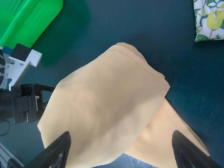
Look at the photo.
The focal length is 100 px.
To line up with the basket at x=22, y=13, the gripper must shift left.
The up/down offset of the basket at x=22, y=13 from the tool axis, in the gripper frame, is 112mm up.
